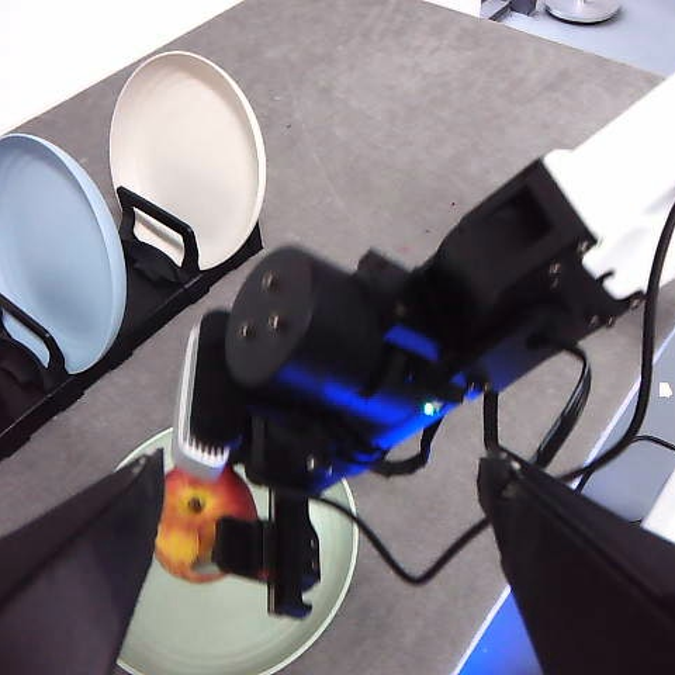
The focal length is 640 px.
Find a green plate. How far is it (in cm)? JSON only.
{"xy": [215, 627], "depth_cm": 43.9}
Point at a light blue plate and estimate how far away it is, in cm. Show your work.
Position in the image: (47, 251)
Opposite edges: (18, 133), (78, 373)
Size in pixels = √((78 − 18)² + (373 − 133)²) = 247 px
True size ≈ 19.9 cm
Depth = focal length × true size ÷ size in pixels = 640 × 19.9 ÷ 247 = 51.6 cm
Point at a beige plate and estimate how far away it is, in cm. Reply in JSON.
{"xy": [190, 138], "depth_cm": 62.4}
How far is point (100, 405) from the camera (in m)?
0.565
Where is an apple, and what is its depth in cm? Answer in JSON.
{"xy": [190, 523], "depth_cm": 30.6}
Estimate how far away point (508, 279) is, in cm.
23.7
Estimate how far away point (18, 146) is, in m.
0.524
